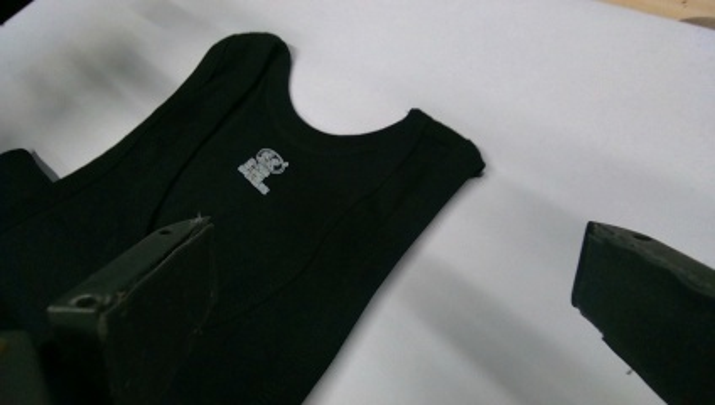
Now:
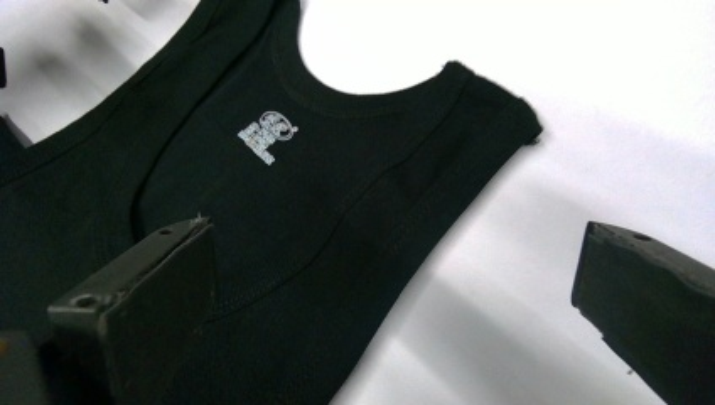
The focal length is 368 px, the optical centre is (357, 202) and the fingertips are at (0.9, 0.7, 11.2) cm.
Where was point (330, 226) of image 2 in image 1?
[314, 245]
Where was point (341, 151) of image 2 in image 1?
[324, 182]
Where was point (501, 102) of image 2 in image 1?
[453, 142]
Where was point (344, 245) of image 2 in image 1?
[325, 261]
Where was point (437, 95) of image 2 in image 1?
[402, 136]
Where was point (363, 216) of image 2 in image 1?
[341, 237]
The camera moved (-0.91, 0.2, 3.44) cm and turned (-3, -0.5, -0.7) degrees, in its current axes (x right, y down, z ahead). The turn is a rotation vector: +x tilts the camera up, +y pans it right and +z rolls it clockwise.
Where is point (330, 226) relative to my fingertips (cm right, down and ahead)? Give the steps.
Match in image 1: (314, 245)
Lens distortion: small
Corrected for the turn = (314, 245) rotated by (3, 0.5, 0.7) degrees = (317, 225)
Parallax in x = 317 - 330 = -13 px
Pixels from centre = 317 - 357 = -40 px
Depth = (focal length * move right - pixels from centre * move ahead) / parallax = (368 * (-0.91) - (-40) * 3.44) / (-13) = (-334.88 - (-137.6)) / (-13) = -197.28 / (-13) = 15.2 cm
Right of the camera = (x - centre x) * depth / focal length = (330 - 357) * 15.2 / 368 = -1.1 cm
Down from the camera = (y - centre y) * depth / focal length = (226 - 202) * 15.2 / 368 = 1.0 cm
From the fingertips = (right, down, depth) - fingertips = (-1.1, 1.0, 15.2) - (0.9, 0.7, 11.2) = (-2.0, 0.3, 4.0) cm
Between the fingers? no
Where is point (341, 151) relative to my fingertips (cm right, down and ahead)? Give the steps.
Match in image 1: (324, 182)
Lens distortion: small
Corrected for the turn = (324, 182) rotated by (3, 0.5, 0.7) degrees = (327, 162)
Parallax in x = 327 - 341 = -14 px
Pixels from centre = 327 - 357 = -30 px
Depth = (focal length * move right - pixels from centre * move ahead) / parallax = (368 * (-0.91) - (-30) * 3.44) / (-14) = (-334.88 - (-103.2)) / (-14) = -231.68 / (-14) = 16.5 cm
Right of the camera = (x - centre x) * depth / focal length = (341 - 357) * 16.5 / 368 = -0.7 cm
Down from the camera = (y - centre y) * depth / focal length = (151 - 202) * 16.5 / 368 = -2.3 cm
From the fingertips = (right, down, depth) - fingertips = (-0.7, -2.3, 16.5) - (0.9, 0.7, 11.2) = (-1.6, -3.0, 5.3) cm
Between the fingers? no
